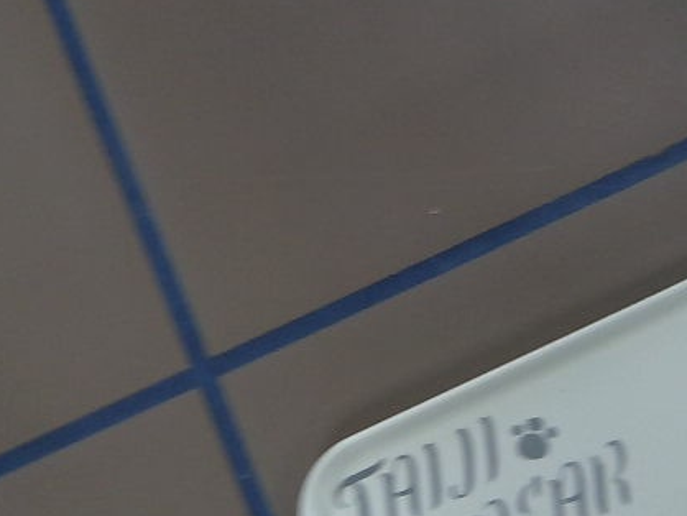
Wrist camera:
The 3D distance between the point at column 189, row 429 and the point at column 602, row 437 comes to 0.192 m.
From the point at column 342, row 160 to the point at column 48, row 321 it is 0.158 m.
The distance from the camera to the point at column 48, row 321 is 0.368 m.
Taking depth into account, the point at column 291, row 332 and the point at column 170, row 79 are 0.136 m apart.
